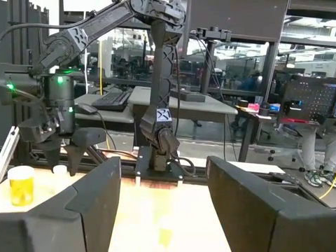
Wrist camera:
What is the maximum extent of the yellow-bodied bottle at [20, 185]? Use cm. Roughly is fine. 8 centimeters
